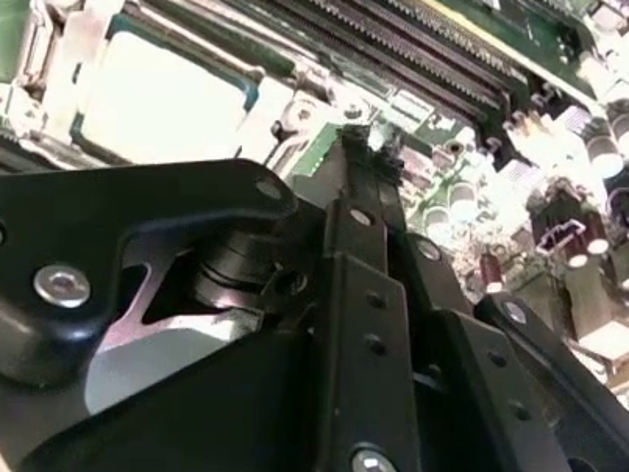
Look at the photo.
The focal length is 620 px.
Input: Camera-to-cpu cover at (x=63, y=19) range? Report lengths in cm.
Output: 16.0 centimeters.
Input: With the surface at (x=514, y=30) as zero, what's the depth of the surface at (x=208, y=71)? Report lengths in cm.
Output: 3.4 centimeters.
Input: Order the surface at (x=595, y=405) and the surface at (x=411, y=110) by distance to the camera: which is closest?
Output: The surface at (x=595, y=405).
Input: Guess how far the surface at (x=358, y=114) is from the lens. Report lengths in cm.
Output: 17.4 centimeters.
